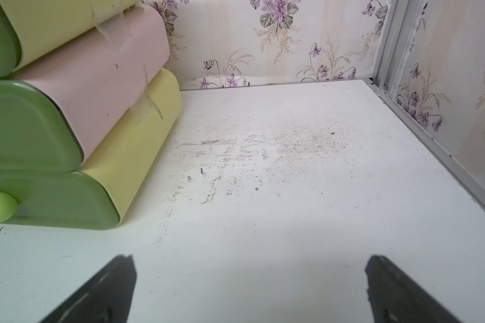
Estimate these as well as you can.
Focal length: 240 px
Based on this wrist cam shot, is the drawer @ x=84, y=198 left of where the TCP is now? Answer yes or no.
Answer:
yes
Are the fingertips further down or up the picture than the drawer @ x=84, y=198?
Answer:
down
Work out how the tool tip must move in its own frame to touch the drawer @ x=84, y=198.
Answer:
left by 0.139 m; down by 0.055 m; forward by 0.099 m
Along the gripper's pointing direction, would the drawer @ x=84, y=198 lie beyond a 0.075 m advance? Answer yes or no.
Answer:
yes
